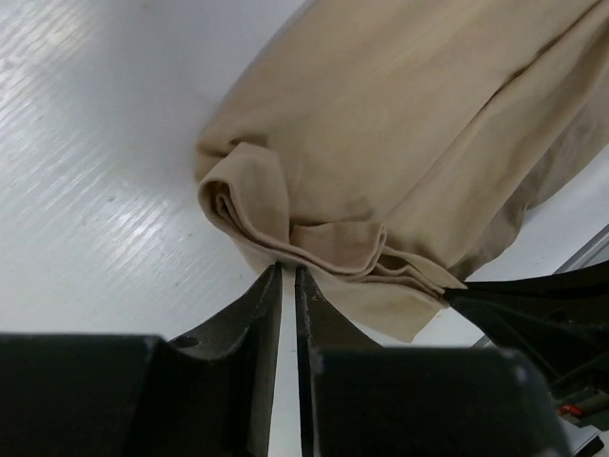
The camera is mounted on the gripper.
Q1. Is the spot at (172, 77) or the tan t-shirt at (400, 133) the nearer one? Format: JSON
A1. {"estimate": "spot at (172, 77)"}

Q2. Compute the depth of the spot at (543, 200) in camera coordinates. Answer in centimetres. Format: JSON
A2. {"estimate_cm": 26.9}

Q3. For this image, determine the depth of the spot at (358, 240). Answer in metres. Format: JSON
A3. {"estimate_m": 0.187}

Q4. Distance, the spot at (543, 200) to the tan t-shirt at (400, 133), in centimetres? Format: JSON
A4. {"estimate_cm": 14.7}

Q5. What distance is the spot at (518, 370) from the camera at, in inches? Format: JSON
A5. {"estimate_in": 1.3}

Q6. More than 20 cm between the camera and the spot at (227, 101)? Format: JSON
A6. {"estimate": false}

